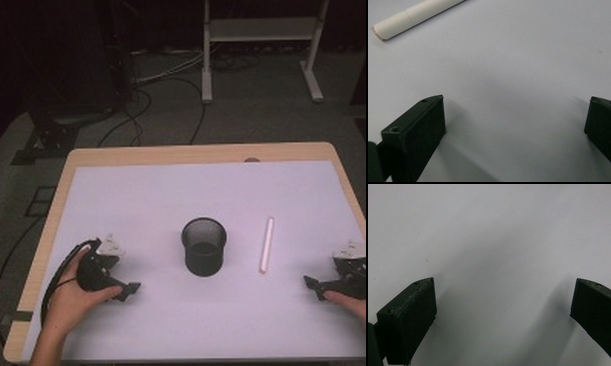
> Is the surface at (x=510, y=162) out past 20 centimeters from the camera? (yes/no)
no
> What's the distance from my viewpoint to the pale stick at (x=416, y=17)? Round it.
approximately 13 centimeters
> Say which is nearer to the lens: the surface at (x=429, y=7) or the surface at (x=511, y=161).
the surface at (x=511, y=161)
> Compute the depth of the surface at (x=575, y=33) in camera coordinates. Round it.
approximately 13 centimeters
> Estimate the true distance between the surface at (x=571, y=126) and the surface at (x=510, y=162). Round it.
approximately 4 centimeters
